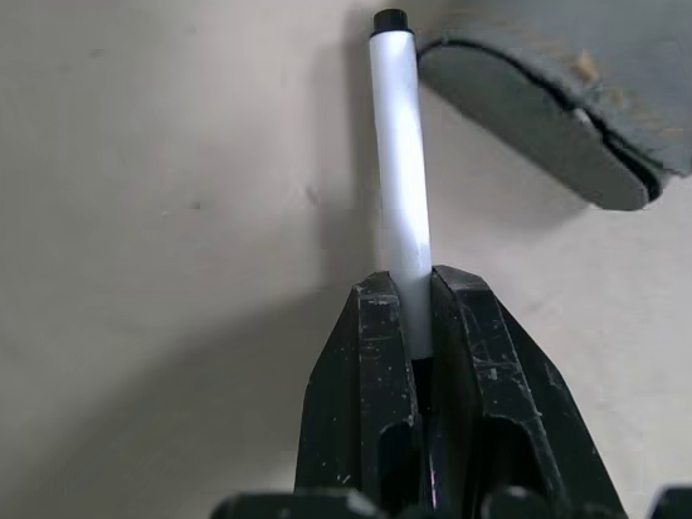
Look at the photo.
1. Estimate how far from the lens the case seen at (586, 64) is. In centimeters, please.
It's about 9.0 cm away.
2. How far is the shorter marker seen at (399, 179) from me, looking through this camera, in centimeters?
Approximately 9.7 cm.
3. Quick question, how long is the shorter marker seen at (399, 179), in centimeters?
Estimated 6.4 cm.
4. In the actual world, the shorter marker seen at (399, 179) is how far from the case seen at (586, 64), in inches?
Straight line: 1.6 in.
